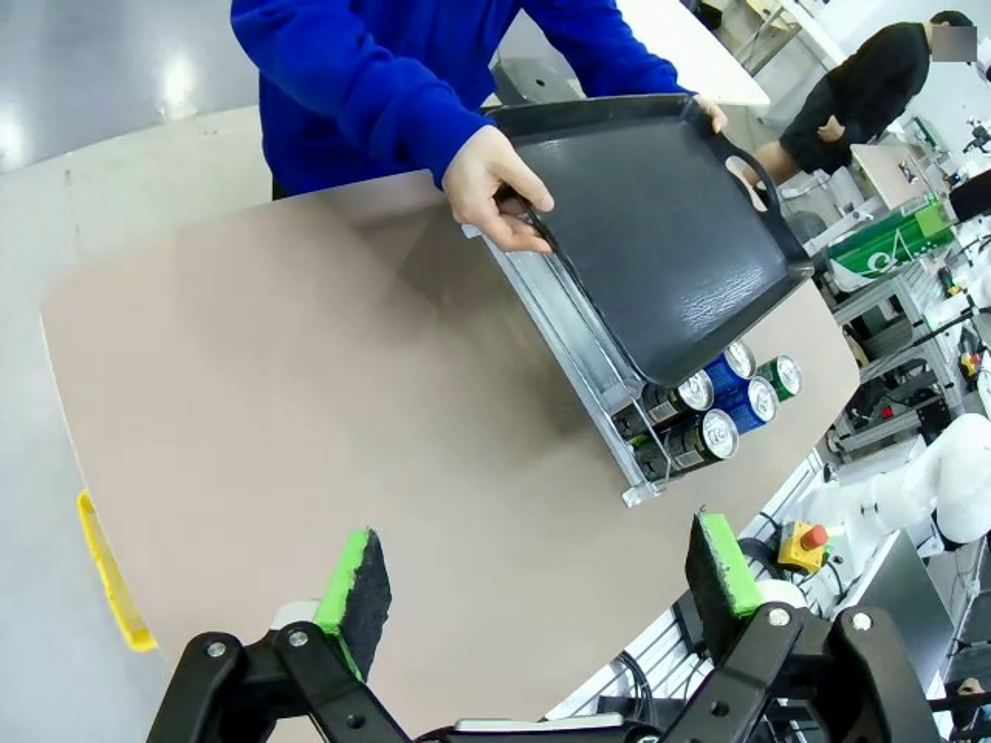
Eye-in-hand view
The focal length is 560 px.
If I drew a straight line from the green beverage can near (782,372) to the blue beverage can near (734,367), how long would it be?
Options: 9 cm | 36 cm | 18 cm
9 cm
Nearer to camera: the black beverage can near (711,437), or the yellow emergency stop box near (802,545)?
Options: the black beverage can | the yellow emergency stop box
the black beverage can
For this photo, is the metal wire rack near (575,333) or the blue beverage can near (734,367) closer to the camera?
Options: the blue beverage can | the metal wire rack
the blue beverage can
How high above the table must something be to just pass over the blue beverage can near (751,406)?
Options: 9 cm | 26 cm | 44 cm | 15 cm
15 cm
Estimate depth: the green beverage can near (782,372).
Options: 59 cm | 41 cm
59 cm
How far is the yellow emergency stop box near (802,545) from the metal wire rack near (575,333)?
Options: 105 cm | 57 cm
57 cm
